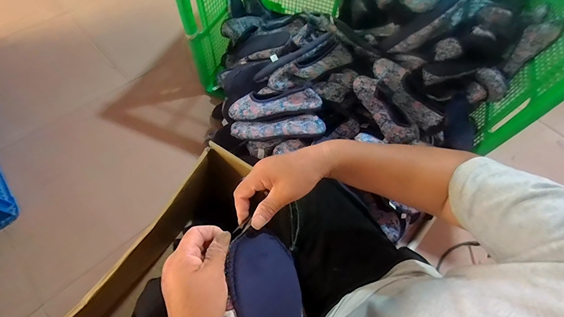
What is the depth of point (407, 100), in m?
0.775
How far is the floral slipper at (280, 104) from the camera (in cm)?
75.1
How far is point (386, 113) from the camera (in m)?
0.737
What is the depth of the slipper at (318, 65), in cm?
79.2
